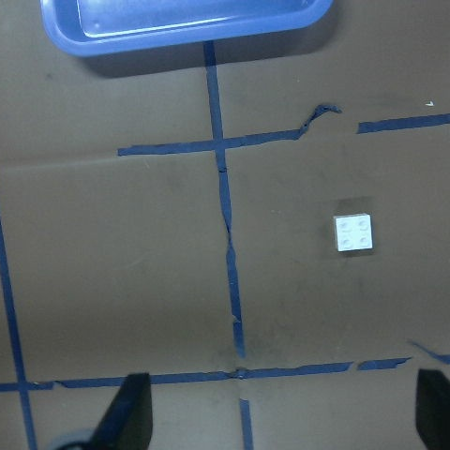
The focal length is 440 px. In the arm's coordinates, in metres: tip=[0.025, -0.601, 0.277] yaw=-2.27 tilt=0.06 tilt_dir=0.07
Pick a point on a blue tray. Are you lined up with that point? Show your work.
Blue tray: at (83, 27)
Where the gripper would land: (274, 263)
Offset right in the image ~ -0.178 m
Offset up in the image ~ 0.235 m
Image right, in the arm's axes = (cos(yaw), sin(yaw)) = (cos(-2.27), sin(-2.27)) = (-0.644, -0.765)
Image up, in the arm's axes = (-sin(yaw), cos(yaw)) = (0.765, -0.644)
Move = offset right * image right + offset up * image up = -0.178 * (-0.644, -0.765) + 0.235 * (0.765, -0.644) = (0.294, -0.015) m
Target = tip + move = (0.025, -0.601) + (0.294, -0.015) = (0.319, -0.616) m
Length of the move = sqrt(0.294**2 + (-0.015)**2) = 0.294 m
Lined up (within 0.02 m)? 0.294 >= 0.02, so no
